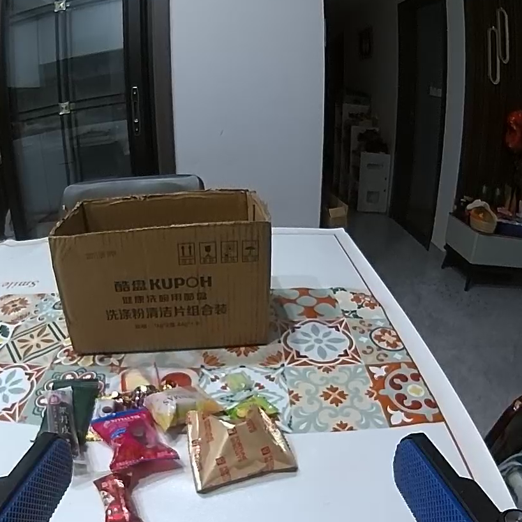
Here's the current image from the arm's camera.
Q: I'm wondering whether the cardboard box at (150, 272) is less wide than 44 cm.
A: yes
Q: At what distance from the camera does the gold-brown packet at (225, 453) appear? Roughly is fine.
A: 29 cm
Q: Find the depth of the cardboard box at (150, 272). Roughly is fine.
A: 39 cm
